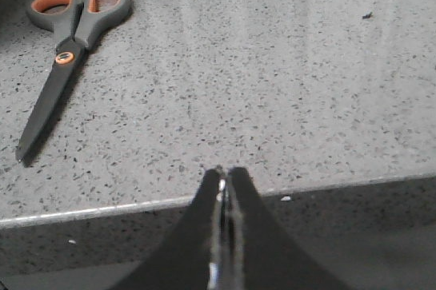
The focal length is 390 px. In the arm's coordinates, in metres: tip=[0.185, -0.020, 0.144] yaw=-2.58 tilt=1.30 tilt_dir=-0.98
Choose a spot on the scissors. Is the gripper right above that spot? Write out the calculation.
Scissors: pixel (74, 38)
Going straight down, the gripper lands at: (240, 264)
Gap right in the image ≈ -0.104 m
Gap up in the image ≈ 0.162 m
Image right, in the arm's axes = (cos(yaw), sin(yaw)) = (cos(-2.58), sin(-2.58)) = (-0.846, -0.533)
Image up, in the arm's axes = (-sin(yaw), cos(yaw)) = (0.533, -0.846)
Move = gap right · image right + gap up · image up = -0.104 · (-0.846, -0.533) + 0.162 · (0.533, -0.846) = (0.174, -0.082) m
New position = tip + move = (0.185, -0.020) + (0.174, -0.082) = (0.359, -0.102) m
Distance to move = √(0.174² + (-0.082)²) = 0.192 m
Lined up (within 0.02 m)? 0.192 ≥ 0.02, so no
